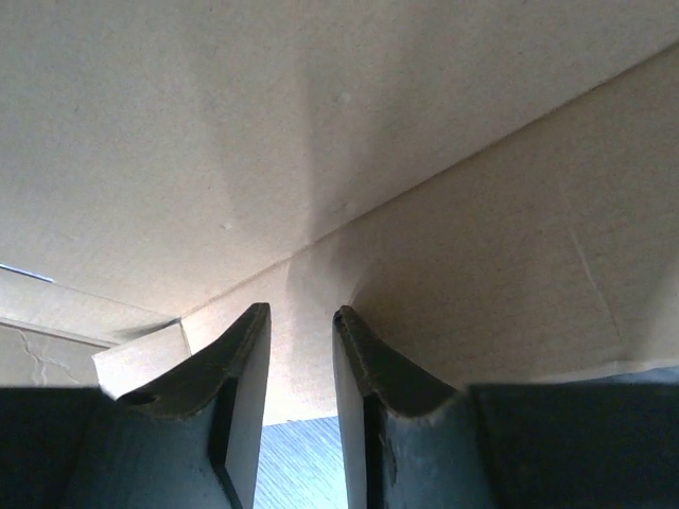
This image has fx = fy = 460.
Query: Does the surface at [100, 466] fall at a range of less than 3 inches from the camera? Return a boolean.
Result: True
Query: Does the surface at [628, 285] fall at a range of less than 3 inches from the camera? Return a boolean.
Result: False
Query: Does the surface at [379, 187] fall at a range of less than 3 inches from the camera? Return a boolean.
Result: False
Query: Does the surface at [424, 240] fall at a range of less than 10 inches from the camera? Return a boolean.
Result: True
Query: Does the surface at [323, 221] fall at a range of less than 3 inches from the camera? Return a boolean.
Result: False
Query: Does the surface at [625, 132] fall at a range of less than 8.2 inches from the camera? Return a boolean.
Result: True
